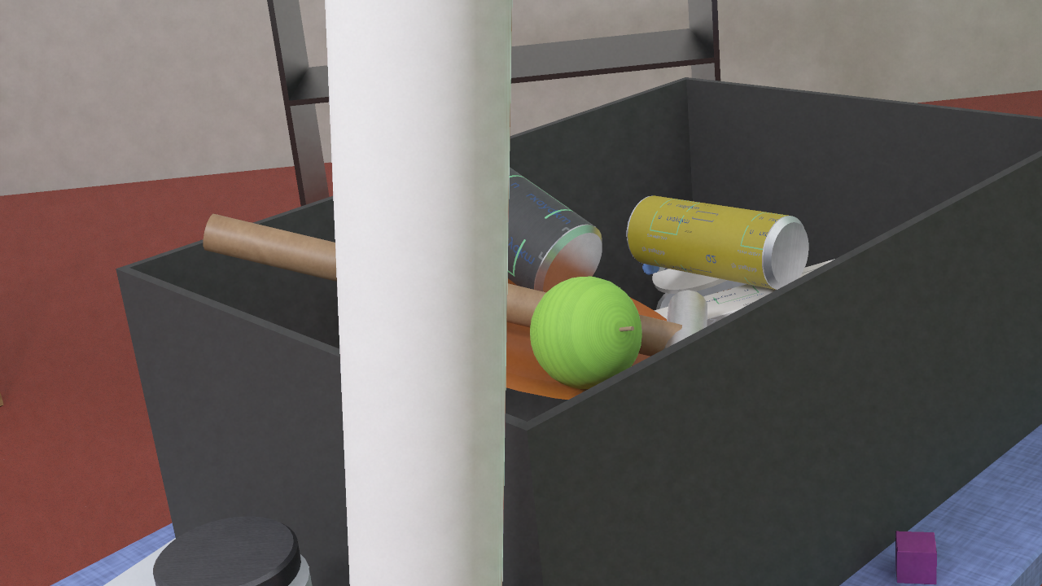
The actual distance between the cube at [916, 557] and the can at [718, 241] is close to 25.5cm.
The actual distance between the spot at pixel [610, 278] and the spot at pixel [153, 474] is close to 142.0cm.
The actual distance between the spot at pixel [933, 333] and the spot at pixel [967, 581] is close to 16.0cm.
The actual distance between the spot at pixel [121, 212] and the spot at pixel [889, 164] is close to 326.4cm.
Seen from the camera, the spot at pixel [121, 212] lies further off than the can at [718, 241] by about 306.5cm.
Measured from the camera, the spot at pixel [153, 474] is 239.4cm away.
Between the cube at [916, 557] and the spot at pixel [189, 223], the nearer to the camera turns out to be the cube at [916, 557].
